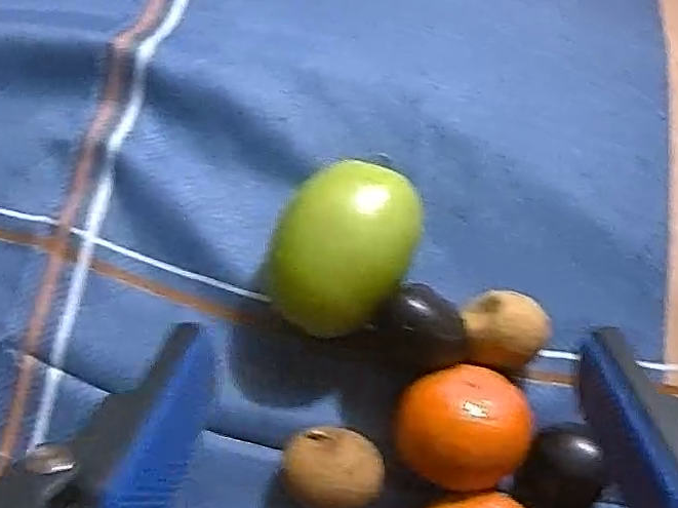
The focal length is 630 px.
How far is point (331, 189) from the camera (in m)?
0.170
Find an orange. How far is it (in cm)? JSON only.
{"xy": [462, 421], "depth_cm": 15.2}
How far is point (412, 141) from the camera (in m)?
0.212
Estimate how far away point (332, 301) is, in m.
0.164
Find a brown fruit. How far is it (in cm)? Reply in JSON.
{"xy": [330, 467], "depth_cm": 15.2}
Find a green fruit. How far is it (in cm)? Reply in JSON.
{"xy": [348, 236], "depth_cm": 16.5}
